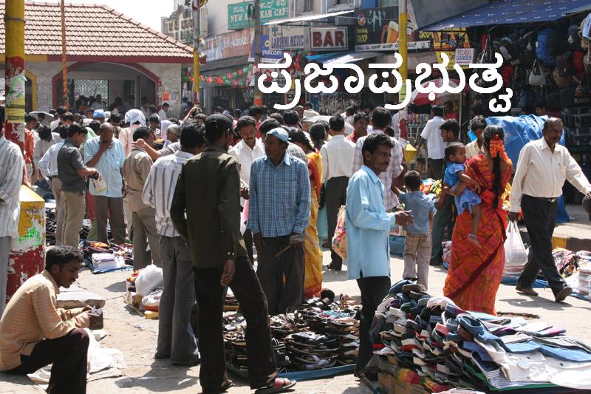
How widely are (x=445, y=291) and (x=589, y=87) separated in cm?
902

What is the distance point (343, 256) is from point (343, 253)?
0.18 feet

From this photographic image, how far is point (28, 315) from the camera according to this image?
19.0 feet

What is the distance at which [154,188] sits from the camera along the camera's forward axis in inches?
296

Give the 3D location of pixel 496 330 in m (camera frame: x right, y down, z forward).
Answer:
(1.24, 0.83, 5.49)

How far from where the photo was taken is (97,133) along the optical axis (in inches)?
624

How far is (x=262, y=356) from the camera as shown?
624 centimetres

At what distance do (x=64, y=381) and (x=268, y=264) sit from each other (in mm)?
2554

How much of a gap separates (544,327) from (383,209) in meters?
1.41

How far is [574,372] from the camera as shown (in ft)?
17.5

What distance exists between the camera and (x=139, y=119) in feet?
51.0

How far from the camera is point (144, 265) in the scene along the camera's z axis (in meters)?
10.5

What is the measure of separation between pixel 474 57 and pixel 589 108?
12.0 feet

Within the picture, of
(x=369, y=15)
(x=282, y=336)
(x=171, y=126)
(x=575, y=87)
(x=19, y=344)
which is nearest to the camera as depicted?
(x=19, y=344)

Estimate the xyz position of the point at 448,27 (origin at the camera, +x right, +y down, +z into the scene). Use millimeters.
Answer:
(3233, -3568, 18734)

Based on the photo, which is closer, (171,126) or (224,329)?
(224,329)

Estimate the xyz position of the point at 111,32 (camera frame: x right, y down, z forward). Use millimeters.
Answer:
(-6216, -5554, 30078)

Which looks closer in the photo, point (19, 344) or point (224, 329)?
point (19, 344)

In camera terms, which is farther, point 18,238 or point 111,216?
point 111,216

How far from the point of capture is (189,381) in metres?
6.75

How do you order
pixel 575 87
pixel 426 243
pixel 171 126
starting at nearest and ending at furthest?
pixel 426 243
pixel 171 126
pixel 575 87

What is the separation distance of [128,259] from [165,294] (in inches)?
191

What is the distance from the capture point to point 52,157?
1250 cm
